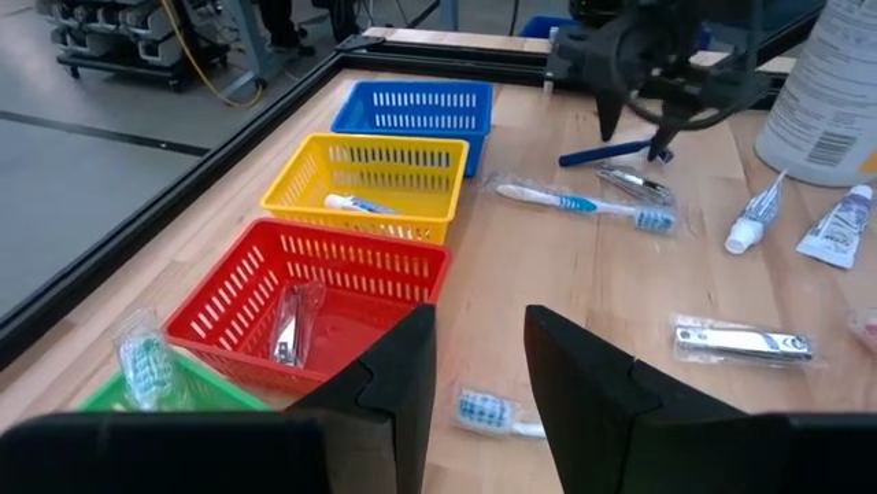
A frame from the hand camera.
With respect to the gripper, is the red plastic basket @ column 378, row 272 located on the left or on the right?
Left
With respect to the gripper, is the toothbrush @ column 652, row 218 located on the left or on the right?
Right
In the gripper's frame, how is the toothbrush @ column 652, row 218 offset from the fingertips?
Right: 17.2 cm, then down: 4.9 cm, then forward: 27.4 cm
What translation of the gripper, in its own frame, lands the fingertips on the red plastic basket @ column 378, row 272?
Left: 5.7 cm, then down: 7.1 cm, then forward: 20.4 cm
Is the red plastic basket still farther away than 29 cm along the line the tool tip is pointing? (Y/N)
N
